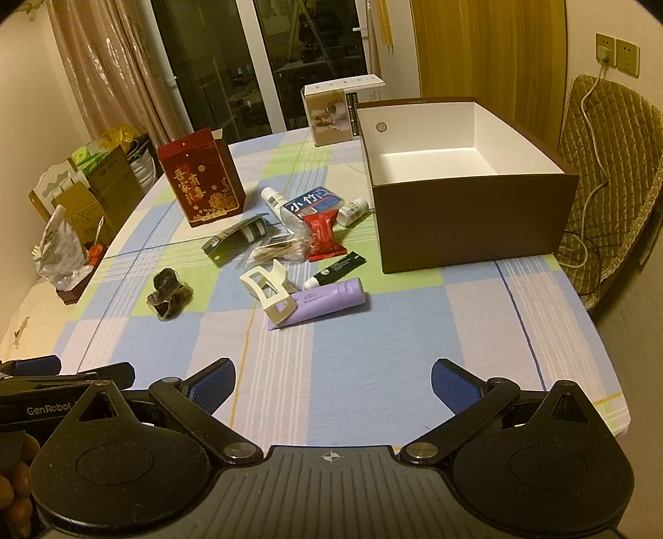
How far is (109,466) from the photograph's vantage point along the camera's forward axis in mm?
42

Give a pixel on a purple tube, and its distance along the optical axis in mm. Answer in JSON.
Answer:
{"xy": [327, 304], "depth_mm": 331}

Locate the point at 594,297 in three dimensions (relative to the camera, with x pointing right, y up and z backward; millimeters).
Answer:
(705, -23, -608)

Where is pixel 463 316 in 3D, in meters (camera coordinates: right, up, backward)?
(0.141, -0.029, -0.309)

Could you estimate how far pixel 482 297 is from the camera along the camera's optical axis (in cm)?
32.0

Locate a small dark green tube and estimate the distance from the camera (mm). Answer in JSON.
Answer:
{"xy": [340, 270], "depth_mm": 377}

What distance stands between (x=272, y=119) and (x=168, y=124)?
0.640m

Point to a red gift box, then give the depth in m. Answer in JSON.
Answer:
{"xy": [203, 182], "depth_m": 0.482}

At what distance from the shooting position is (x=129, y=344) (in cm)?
36.9

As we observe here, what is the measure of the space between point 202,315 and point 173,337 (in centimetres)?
4.9

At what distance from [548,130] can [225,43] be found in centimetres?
182.0

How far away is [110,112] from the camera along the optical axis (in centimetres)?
136.6

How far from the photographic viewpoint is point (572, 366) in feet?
0.775

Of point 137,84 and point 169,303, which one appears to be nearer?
point 169,303

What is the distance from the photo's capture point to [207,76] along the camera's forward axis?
5.143 ft

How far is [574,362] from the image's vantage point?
0.238 m

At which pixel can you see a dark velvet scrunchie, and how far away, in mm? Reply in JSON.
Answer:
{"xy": [167, 297], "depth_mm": 372}

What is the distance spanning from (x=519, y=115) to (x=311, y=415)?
39.28 inches

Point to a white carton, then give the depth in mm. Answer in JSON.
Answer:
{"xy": [335, 110], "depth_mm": 619}

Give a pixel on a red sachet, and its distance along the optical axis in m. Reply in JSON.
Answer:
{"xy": [323, 236], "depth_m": 0.404}

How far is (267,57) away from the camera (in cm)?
138.7

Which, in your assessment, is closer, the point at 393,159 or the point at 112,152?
the point at 393,159

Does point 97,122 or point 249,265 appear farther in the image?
point 97,122
